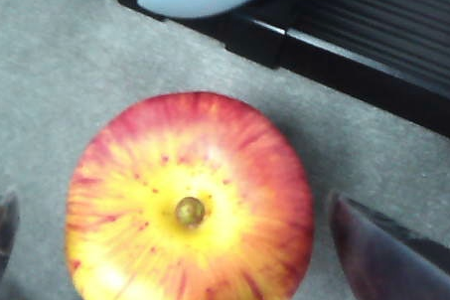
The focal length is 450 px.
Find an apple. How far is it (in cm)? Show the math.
Position in the image: (190, 218)
Edges: (67, 216), (312, 221)
Apparent size = √((312 − 67)² + (221 − 216)²) = 245 px
Real size ≈ 5.9 cm
Distance from the camera = focal length × real size ÷ apparent size = 450 × 5.9 ÷ 245 = 10.8 cm
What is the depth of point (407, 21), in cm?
18.2
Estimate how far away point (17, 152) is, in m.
0.185
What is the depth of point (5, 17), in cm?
21.2
